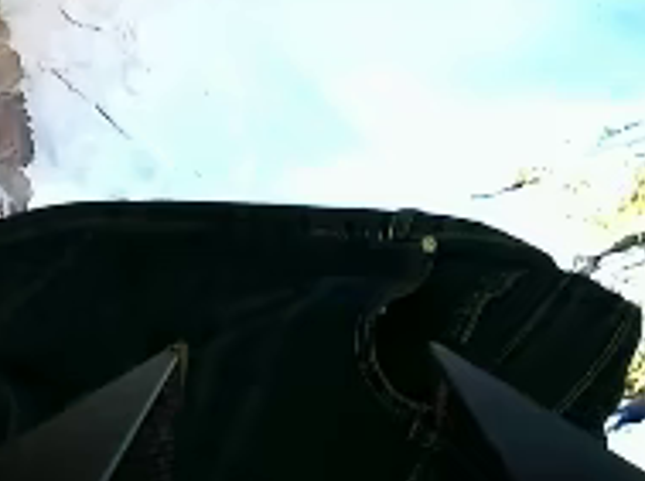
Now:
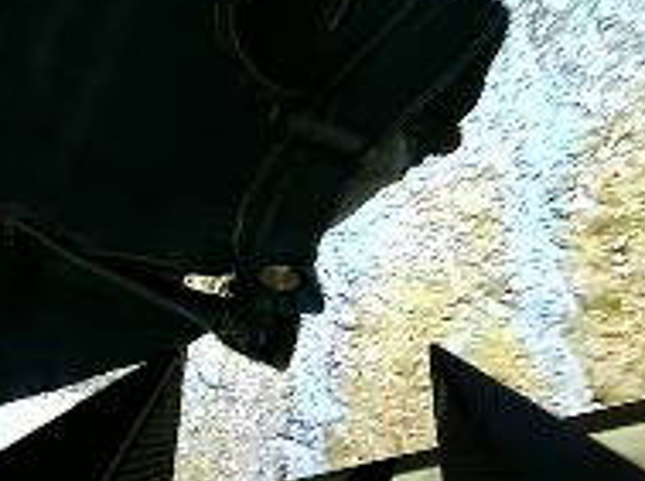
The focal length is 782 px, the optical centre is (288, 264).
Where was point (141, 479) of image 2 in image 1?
on the gripper
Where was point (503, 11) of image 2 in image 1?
[622, 310]
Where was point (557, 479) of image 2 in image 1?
on the gripper
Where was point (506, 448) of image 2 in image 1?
on the gripper
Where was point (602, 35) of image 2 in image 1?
out of view
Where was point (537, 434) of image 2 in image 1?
on the gripper
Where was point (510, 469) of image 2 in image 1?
on the gripper
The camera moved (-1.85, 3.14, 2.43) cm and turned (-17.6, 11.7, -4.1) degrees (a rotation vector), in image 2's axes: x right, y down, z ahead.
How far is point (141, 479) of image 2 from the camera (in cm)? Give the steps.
Match in image 1: it moves with the camera, so can't triangulate
Depth: about 13.6 cm
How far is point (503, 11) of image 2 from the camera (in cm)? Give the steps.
Match in image 1: (622, 310)
Lens distortion: small
Corrected for the turn = (622, 310) rotated by (17.6, -11.7, 4.1) degrees = (456, 88)
Shift in y = 88 - 11 = 77 px
Pixels from centre = 88 - 264 = -176 px
Depth = (focal length * move down - pixels from centre * move ahead) / shift = (782 * 3.14 - (-176) * 2.43) / 77 = (2455.48 - (-427.68)) / 77 = 2883.16 / 77 = 37.4 cm
